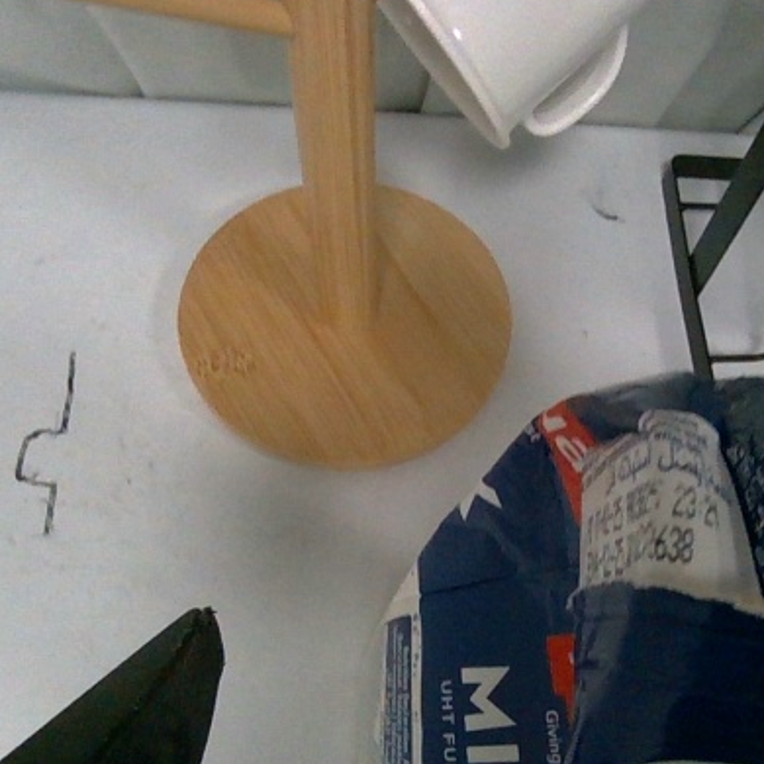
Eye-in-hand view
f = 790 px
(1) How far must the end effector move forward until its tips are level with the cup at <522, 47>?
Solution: 0.132 metres
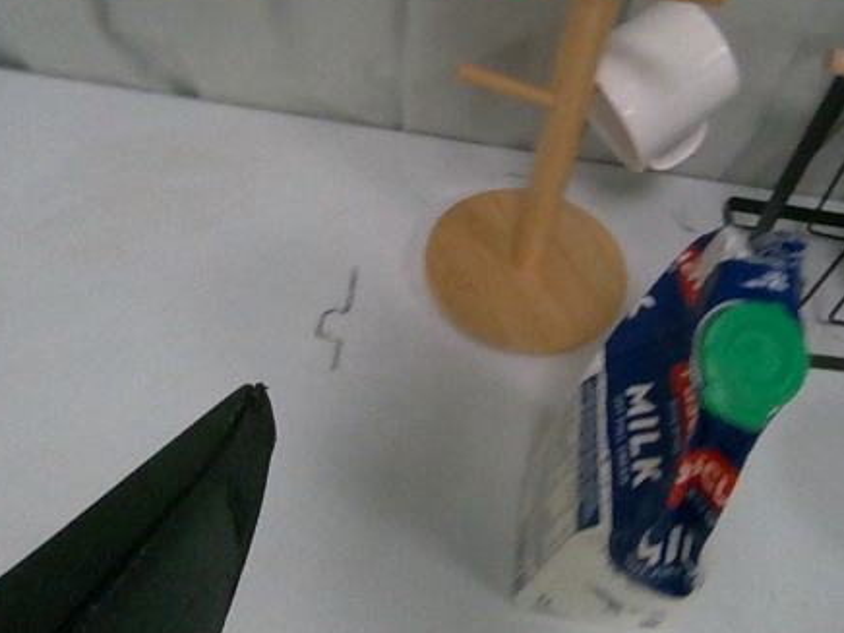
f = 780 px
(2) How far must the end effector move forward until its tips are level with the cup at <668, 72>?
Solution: 0.291 metres
